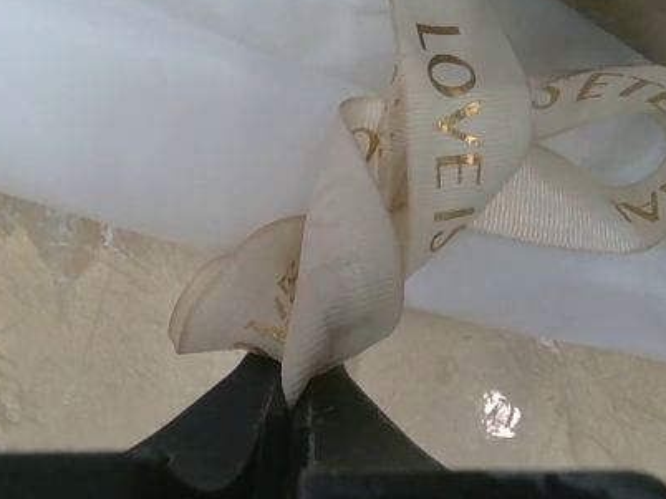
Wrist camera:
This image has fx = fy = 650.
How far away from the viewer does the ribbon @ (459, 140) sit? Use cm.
12.5 cm
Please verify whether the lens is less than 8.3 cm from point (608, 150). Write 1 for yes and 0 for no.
0
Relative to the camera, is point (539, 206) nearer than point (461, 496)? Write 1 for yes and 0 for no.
0
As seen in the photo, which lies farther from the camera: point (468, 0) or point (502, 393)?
Point (502, 393)
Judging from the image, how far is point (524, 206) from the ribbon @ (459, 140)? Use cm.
2.7 cm
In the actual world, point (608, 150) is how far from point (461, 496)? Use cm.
13.5 cm
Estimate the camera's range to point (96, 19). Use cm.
14.3 cm
